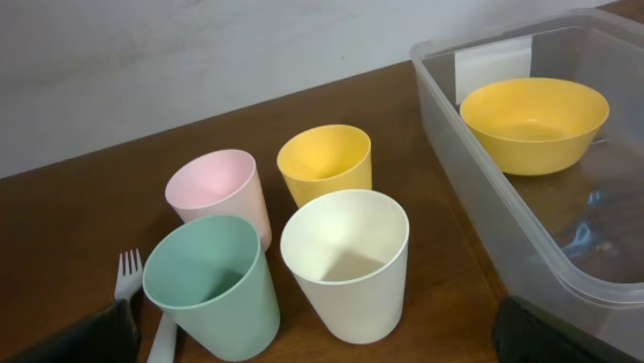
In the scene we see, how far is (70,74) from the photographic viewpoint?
533 millimetres

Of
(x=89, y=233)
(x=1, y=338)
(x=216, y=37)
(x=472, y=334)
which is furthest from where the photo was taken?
(x=216, y=37)

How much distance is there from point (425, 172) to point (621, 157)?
0.571 feet

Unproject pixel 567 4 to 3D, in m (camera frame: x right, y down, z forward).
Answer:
(0.399, -0.289, 0.607)

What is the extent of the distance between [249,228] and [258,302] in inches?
1.91

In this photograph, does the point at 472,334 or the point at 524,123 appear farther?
the point at 524,123

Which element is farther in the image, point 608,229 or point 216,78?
point 216,78

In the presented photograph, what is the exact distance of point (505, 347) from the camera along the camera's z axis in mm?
91

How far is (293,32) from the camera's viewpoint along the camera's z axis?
1.833ft

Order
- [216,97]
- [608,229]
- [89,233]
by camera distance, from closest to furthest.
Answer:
[608,229], [89,233], [216,97]

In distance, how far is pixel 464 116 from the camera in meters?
0.372

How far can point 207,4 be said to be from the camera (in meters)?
0.516

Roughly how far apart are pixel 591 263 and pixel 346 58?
0.445 m

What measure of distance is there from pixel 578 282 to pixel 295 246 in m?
0.150

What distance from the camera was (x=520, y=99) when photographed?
391 millimetres

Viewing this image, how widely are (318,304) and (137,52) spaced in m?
0.481

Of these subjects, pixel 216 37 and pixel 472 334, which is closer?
pixel 472 334

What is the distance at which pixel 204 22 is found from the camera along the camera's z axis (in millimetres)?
528

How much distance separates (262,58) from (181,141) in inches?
6.94

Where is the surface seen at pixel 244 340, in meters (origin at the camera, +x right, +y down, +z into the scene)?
(-0.051, 0.106, 0.247)

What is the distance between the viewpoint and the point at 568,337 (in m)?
0.070

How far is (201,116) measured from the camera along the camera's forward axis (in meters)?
0.606

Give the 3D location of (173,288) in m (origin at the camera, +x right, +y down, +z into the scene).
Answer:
(-0.102, 0.074, 0.255)
